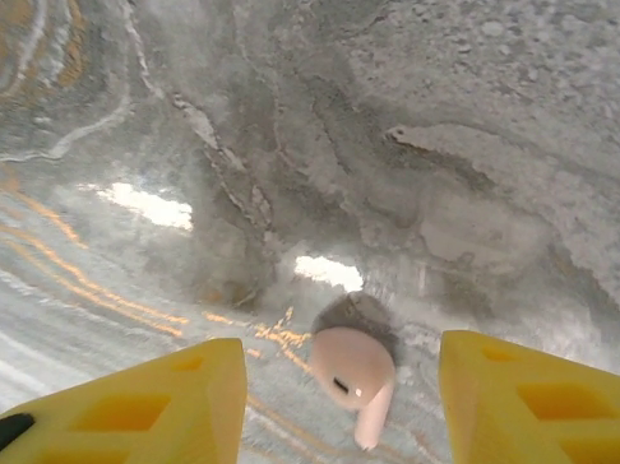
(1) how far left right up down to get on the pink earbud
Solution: right 2 millimeters, down 9 millimeters
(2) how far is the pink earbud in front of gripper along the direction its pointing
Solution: 6 millimeters
